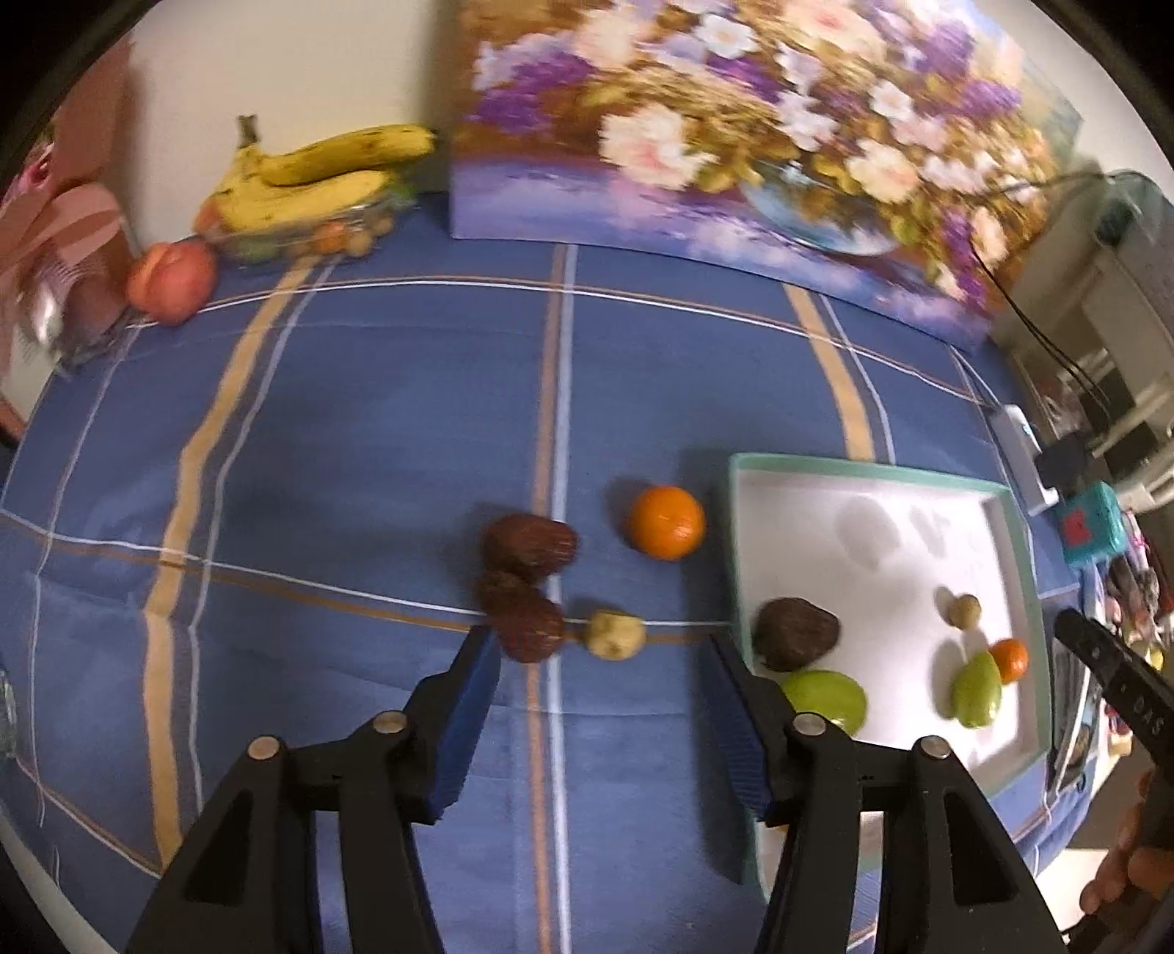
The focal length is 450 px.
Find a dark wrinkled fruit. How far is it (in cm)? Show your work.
Position in the image: (532, 548)
Endpoints: (483, 533), (571, 560)
Size in the image = √((571 − 483)² + (560 − 533)²) = 92 px
Physical size ≈ 4.1 cm
Distance = focal length × physical size ÷ size in the image = 450 × 4.1 ÷ 92 = 20.1 cm
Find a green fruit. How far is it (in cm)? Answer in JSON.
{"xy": [829, 693], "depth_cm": 17.4}
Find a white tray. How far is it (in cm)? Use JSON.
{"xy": [878, 544], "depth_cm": 24.9}
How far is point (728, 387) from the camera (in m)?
0.28
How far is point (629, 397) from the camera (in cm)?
26.1
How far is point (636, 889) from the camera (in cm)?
15.9
